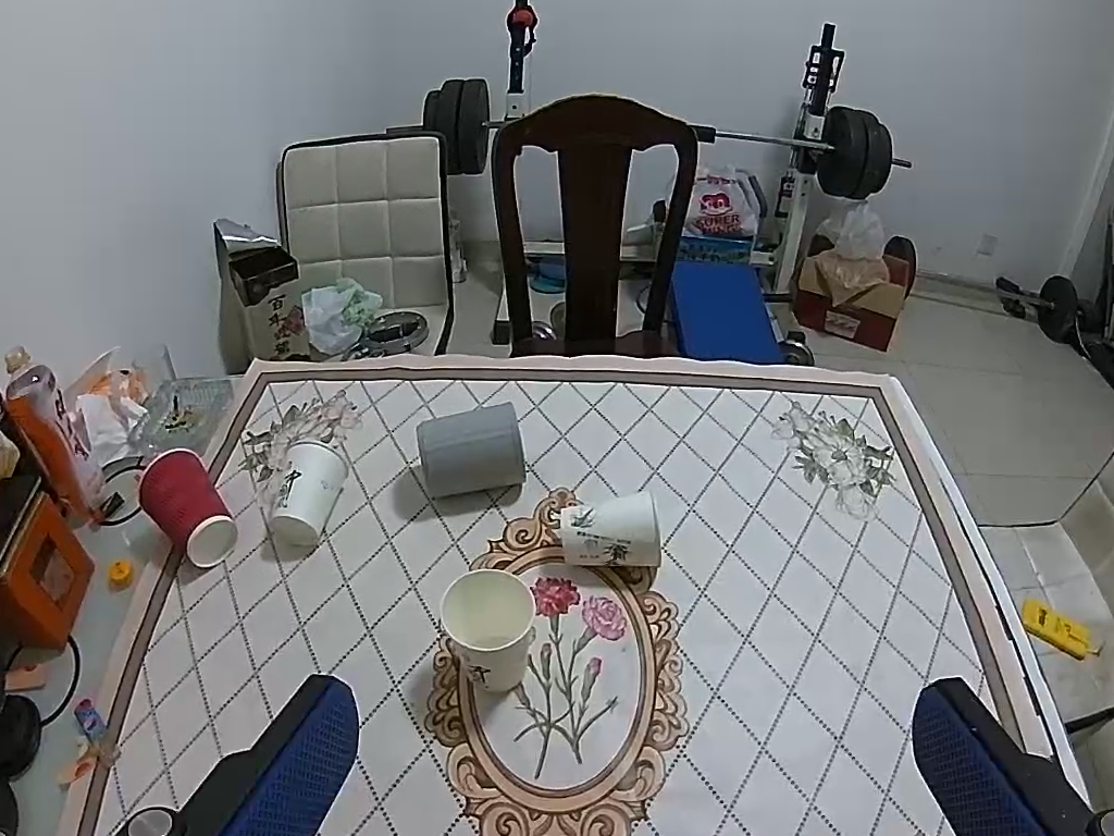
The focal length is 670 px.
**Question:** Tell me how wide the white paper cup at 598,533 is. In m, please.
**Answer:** 0.058

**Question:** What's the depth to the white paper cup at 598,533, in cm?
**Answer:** 58.1

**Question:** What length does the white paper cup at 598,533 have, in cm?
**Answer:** 8.7

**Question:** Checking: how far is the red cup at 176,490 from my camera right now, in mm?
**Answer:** 547

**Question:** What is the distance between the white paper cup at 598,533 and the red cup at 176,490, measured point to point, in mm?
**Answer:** 420

